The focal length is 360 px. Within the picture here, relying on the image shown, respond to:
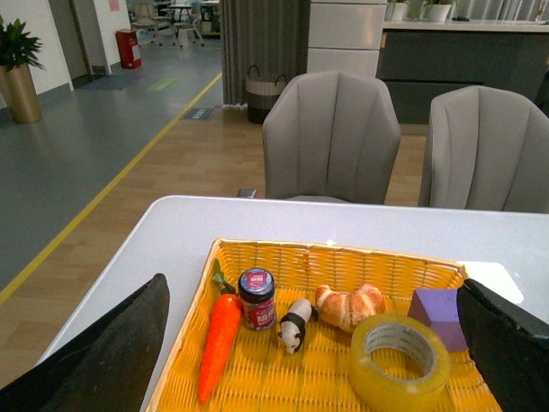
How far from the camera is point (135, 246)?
689mm

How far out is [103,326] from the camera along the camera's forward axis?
7.6 cm

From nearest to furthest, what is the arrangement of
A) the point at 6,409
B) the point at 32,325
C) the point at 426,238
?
the point at 6,409
the point at 426,238
the point at 32,325

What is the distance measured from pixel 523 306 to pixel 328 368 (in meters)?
0.332

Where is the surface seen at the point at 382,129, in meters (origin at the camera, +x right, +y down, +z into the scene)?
(0.306, -0.214, 1.014)

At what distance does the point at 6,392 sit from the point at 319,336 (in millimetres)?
469

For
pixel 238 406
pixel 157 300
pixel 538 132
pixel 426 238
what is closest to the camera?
pixel 157 300

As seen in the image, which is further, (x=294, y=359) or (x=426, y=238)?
(x=426, y=238)

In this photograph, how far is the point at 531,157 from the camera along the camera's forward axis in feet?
3.403

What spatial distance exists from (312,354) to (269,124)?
730mm

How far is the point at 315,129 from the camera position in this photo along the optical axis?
3.590 feet

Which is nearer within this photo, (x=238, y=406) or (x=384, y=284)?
(x=238, y=406)

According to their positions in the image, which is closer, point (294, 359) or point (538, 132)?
point (294, 359)

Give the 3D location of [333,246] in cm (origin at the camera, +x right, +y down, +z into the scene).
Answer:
(9.1, 6.2, 55.4)

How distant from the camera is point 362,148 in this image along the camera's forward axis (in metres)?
1.076

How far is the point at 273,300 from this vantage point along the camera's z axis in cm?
47.2

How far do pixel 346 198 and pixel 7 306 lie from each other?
1464 mm

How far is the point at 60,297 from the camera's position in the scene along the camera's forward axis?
5.048ft

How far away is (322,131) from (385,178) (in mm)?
236

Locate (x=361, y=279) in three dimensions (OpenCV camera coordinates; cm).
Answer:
(13.5, 11.4, 55.6)

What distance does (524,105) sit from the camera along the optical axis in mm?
1022

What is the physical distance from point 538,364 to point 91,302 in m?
0.608

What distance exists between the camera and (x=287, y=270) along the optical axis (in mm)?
561
